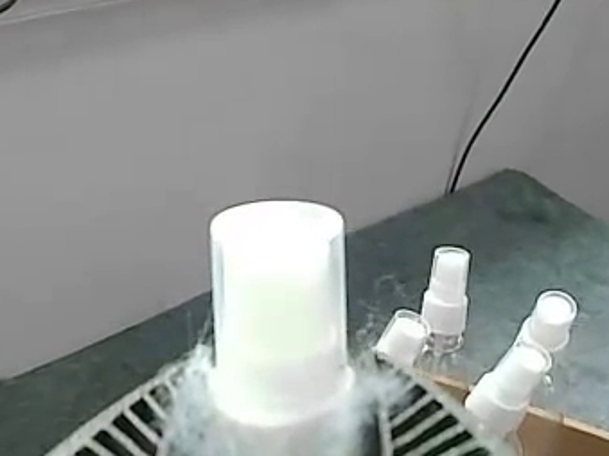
How far away from the viewer does pixel (160, 88) sit? Tell me briefly.

The camera is 49.4 centimeters from pixel (160, 88).

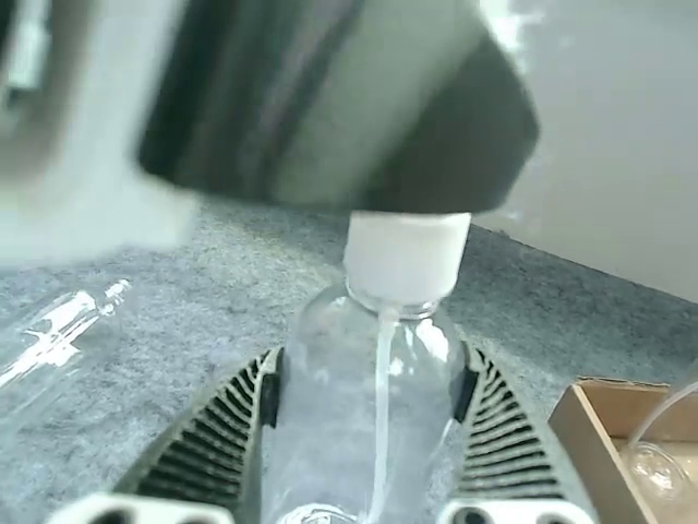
How far away from the viewer does pixel (522, 449) sit? Tell me briefly.

The camera is 8.9 centimeters from pixel (522, 449).

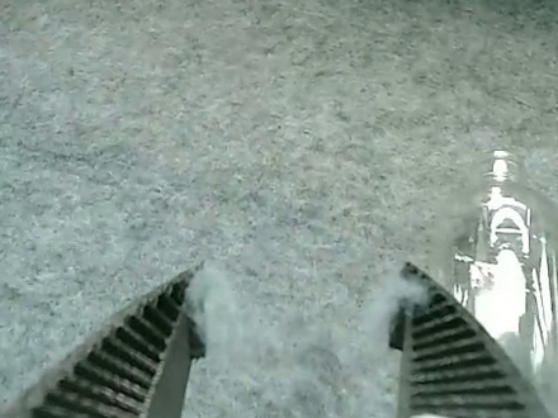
How far away from the viewer does pixel (90, 170) sit? Tell me briefly.

The camera is 23.3 centimeters from pixel (90, 170).

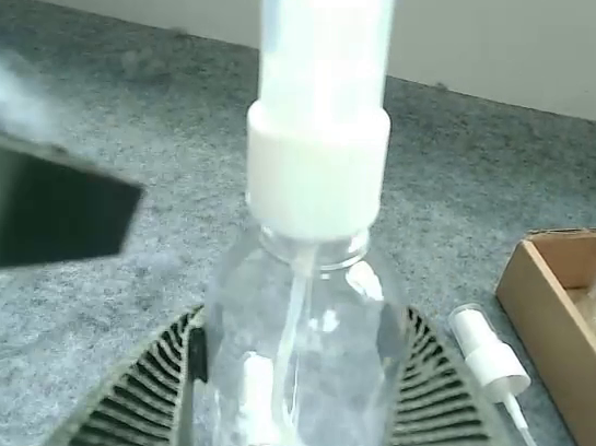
How far away from the viewer does the white sprayer at (322, 108) sit? Tell me briefly.

The camera is 6.7 centimeters from the white sprayer at (322, 108).

